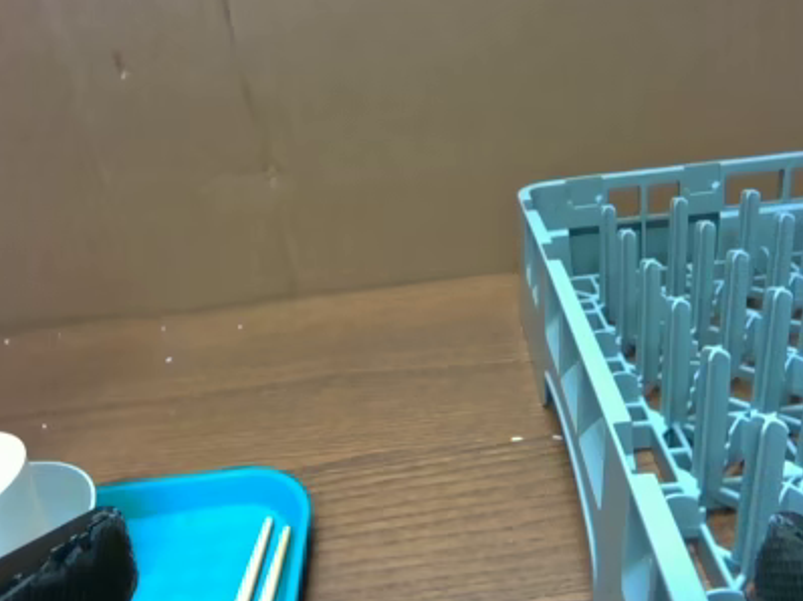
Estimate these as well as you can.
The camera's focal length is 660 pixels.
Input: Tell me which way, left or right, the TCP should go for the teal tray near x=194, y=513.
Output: Left.
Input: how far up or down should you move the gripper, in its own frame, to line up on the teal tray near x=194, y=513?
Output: Down by 19.4 cm.
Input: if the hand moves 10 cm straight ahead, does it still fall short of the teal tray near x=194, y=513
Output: Yes.
